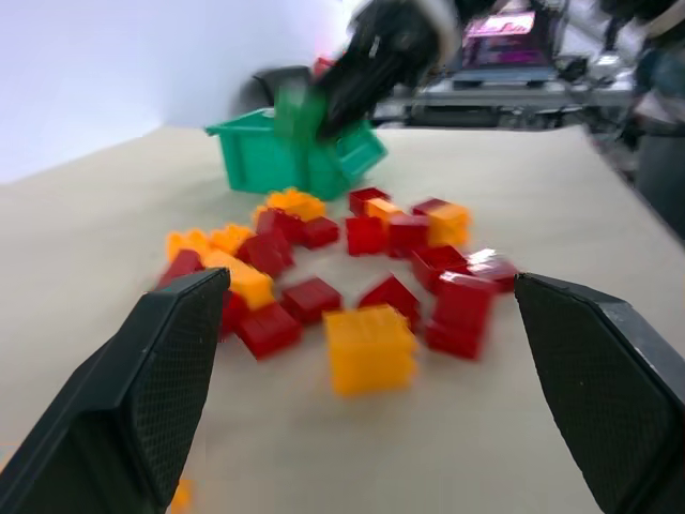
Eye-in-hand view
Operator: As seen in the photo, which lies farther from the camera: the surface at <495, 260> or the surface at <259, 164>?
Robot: surface at <259, 164>
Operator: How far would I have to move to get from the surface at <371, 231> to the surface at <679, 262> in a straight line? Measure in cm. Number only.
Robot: 23.9
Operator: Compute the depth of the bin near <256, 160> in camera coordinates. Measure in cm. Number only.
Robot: 48.7
